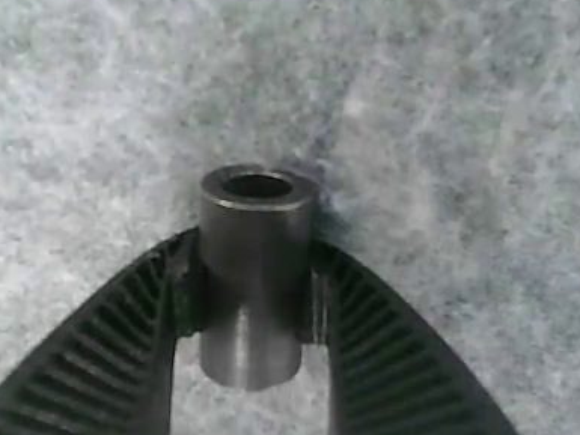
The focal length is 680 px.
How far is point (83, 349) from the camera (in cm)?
9.6
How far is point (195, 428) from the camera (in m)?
0.140
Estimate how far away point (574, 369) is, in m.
0.132
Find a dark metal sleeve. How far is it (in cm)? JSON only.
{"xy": [255, 209], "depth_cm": 10.5}
